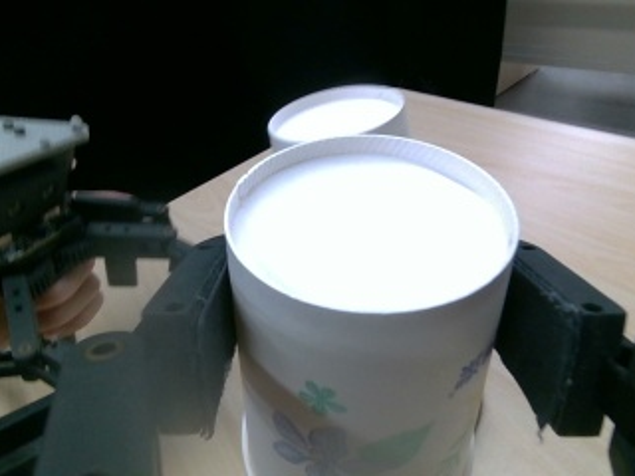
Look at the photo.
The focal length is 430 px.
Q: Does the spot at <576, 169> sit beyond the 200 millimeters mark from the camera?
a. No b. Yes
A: b
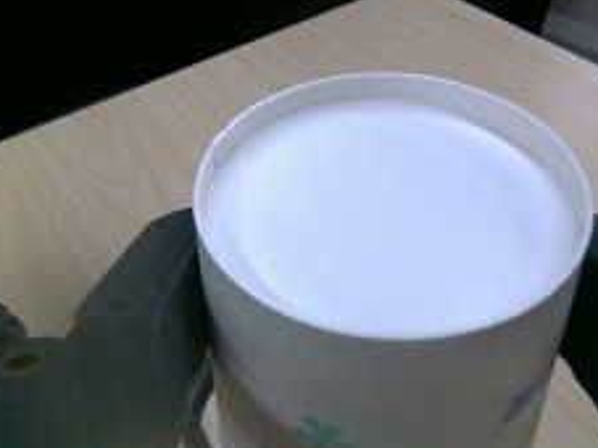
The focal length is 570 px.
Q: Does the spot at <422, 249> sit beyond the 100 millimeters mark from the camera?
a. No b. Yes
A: a
